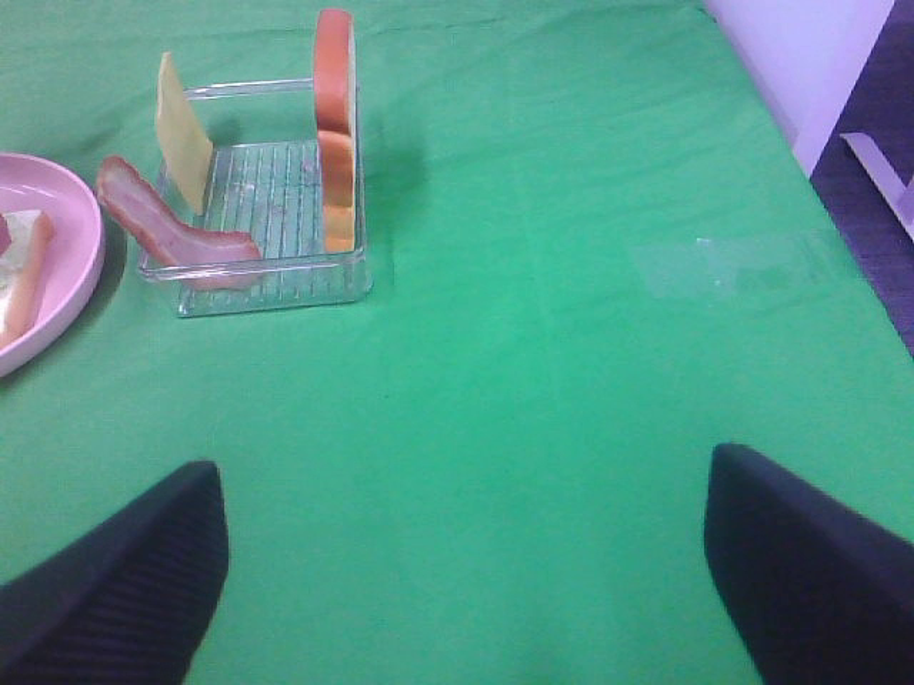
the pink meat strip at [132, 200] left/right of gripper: left
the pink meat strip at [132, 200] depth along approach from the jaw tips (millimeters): 317
